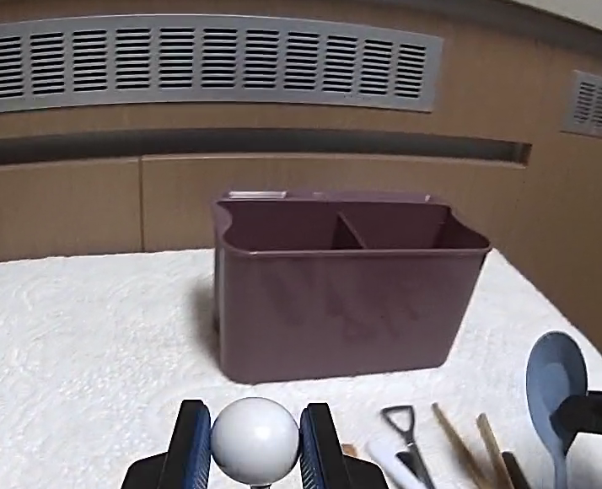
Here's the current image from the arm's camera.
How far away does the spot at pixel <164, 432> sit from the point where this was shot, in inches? Somewhere near 11.8in.
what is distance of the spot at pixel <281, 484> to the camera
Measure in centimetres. Estimated at 27.7cm.
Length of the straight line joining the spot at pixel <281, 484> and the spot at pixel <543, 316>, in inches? Around 12.8in.
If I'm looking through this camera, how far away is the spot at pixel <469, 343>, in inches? 16.6in.
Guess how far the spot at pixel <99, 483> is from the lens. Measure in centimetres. About 25.6cm.
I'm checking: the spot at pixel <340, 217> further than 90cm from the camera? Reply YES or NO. NO.
